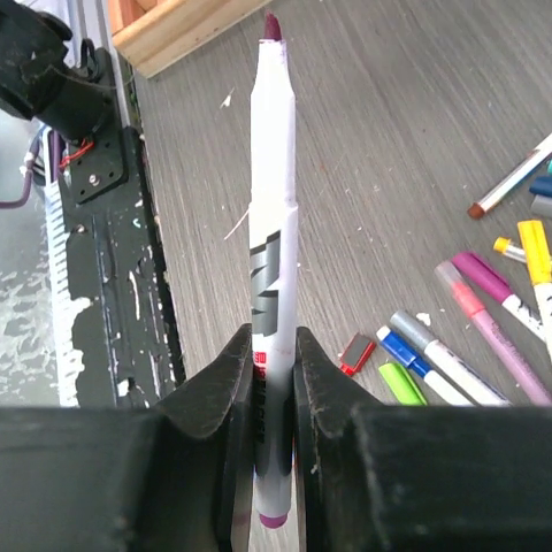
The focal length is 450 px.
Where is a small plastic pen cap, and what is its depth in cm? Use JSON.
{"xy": [531, 230], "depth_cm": 26.8}
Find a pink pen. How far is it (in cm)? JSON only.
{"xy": [446, 273], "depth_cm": 29.6}
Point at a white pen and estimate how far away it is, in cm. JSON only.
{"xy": [273, 207], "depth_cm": 9.7}
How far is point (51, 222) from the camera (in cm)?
48.9
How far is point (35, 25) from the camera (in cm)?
38.4
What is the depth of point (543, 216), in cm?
28.7
